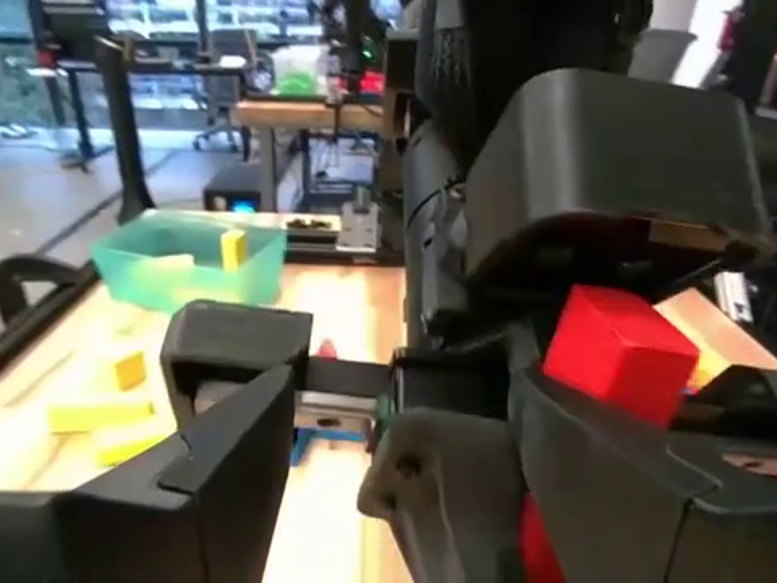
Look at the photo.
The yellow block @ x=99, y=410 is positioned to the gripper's left.
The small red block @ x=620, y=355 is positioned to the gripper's right.
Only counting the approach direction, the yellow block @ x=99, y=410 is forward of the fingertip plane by 24.0 cm.
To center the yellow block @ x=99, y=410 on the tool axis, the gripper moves 20.2 cm to the left and 15.8 cm down.
